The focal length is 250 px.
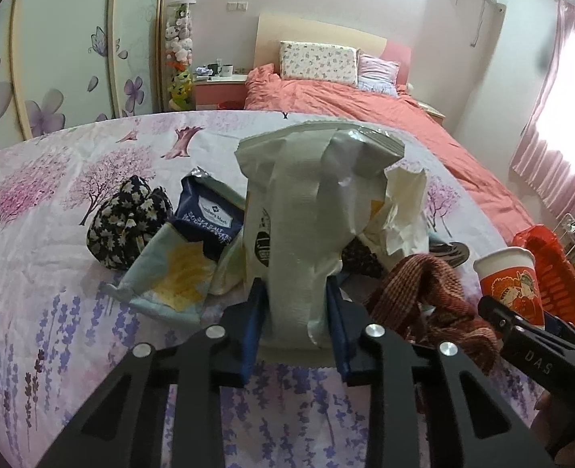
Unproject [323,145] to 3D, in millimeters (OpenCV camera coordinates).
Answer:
(14, -36, 96)

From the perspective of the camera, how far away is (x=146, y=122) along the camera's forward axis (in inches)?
13.49

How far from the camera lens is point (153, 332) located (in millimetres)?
133

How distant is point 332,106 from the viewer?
1316mm

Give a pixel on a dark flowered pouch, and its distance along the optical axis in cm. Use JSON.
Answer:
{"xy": [125, 217], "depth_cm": 14.4}

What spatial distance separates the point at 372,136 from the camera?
0.103 metres

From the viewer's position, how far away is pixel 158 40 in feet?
4.564

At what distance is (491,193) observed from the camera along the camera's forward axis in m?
0.902

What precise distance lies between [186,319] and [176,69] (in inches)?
87.91

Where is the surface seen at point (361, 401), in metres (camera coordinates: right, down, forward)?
(0.044, 0.103, 0.120)

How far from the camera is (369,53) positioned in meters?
1.729

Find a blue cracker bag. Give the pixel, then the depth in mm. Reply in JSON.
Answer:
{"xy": [193, 245], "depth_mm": 141}

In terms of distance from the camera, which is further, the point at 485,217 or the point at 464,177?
the point at 464,177

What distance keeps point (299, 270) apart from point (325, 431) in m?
0.100

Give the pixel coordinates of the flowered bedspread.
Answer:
(56,277)

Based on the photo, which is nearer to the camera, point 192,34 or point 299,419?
point 299,419

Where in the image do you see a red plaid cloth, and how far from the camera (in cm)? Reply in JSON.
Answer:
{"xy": [430, 297], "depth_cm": 10.2}

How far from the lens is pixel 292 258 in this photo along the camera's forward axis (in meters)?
0.099

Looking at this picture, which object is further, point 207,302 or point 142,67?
point 142,67

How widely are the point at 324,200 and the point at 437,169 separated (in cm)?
35.5

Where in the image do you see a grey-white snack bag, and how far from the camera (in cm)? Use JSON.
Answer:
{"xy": [305, 213], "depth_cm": 9.7}

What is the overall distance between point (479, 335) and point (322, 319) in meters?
0.080
